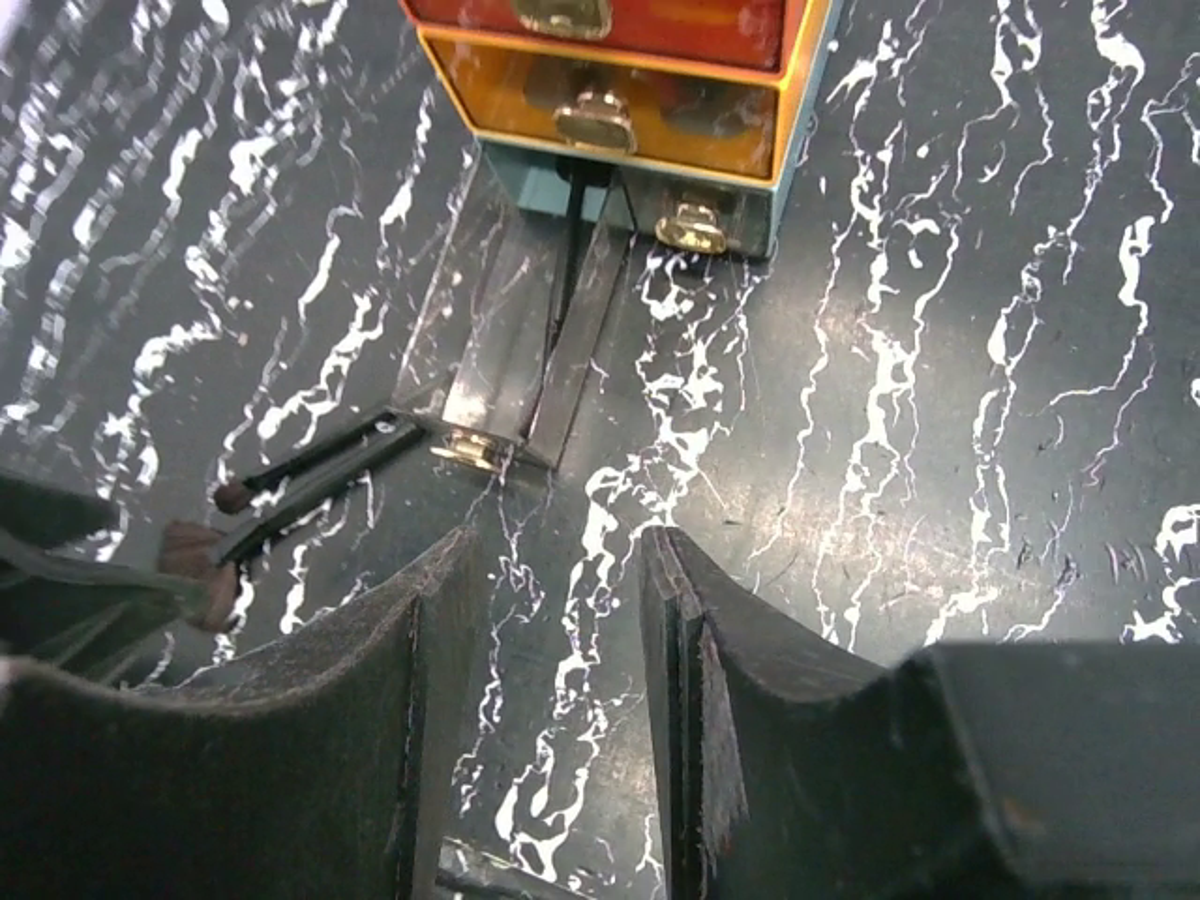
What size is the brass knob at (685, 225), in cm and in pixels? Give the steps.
Physical size ≈ 3.4 cm
Opposite edges: (658, 221), (723, 232)
Size in the image = √((723 - 658)² + (232 - 221)²) = 66 px
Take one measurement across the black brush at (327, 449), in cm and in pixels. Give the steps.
Physical size ≈ 12.5 cm
Opposite edges: (217, 505), (397, 415)
Size in the image = √((397 - 217)² + (505 - 415)²) = 201 px
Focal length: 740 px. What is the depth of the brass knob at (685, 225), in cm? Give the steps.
Depth = focal length · physical size / size in the image = 740 · 3.4 / 66 = 38.1 cm
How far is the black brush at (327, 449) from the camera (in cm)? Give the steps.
Depth = focal length · physical size / size in the image = 740 · 12.5 / 201 = 46.0 cm
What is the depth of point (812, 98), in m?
0.416
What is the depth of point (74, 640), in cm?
25.6
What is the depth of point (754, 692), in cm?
6.4
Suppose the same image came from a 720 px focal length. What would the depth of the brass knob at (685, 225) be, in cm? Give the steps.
Depth = focal length · physical size / size in the image = 720 · 3.4 / 66 = 37.1 cm
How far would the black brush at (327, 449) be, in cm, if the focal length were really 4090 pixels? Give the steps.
Depth = focal length · physical size / size in the image = 4090 · 12.5 / 201 = 254.4 cm
